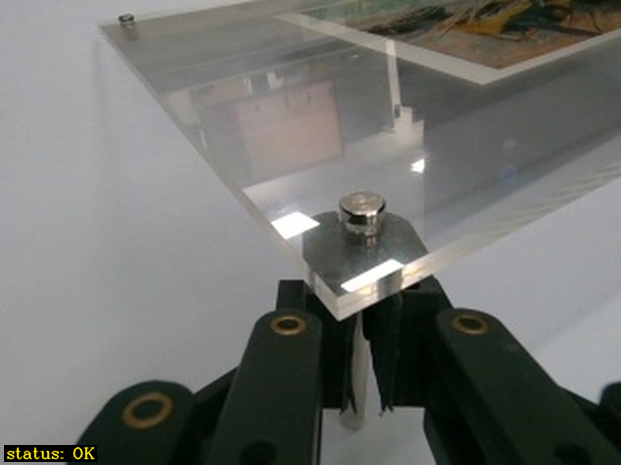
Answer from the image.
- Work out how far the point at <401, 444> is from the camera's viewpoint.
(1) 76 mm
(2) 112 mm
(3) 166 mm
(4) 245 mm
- (2) 112 mm
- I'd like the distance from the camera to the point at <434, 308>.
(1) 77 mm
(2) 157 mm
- (1) 77 mm
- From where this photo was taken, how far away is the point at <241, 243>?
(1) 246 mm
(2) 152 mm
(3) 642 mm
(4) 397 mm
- (2) 152 mm
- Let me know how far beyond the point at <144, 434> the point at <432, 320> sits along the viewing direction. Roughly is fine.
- 23 mm
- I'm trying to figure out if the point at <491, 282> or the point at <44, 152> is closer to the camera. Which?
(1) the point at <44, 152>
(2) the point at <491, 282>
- (2) the point at <491, 282>
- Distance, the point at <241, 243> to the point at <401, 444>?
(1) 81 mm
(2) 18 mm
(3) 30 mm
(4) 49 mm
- (1) 81 mm
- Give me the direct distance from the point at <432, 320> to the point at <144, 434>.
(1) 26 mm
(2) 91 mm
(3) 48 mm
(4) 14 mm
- (3) 48 mm
